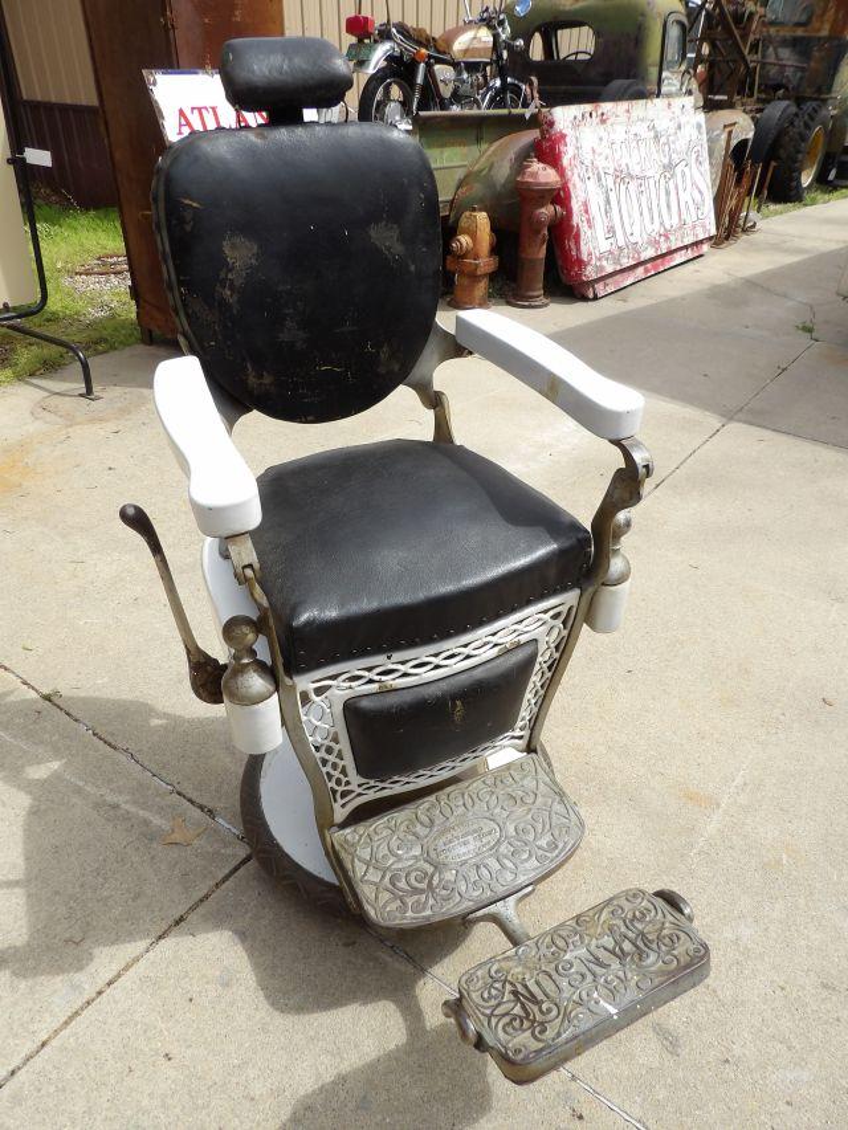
Does the painted metal sign located at column 204, row 105 lie farther from the camera than the black leather seat cushion located at column 404, row 549? Return a boolean. True
Determine whether the ornate cast iron footrest located at column 578, row 983 or the metal control lever located at column 195, row 653 is closer to the camera. The ornate cast iron footrest
Tell me the distance from the camera to the black leather backrest located at column 302, row 261. 1.85 m
Can you estimate how far the spot at pixel column 1, row 898 is from the metal control lever located at column 195, row 653? 0.50 m
What is the distance between the camera and the spot at pixel column 1, row 898? 1.84 m
Can you tell me which is farther away, the spot at pixel column 57, row 594 or the barber chair located at column 391, row 563? The spot at pixel column 57, row 594
Which is at a greater distance from the camera, the spot at pixel column 232, row 204 or the spot at pixel column 721, row 721? The spot at pixel column 721, row 721
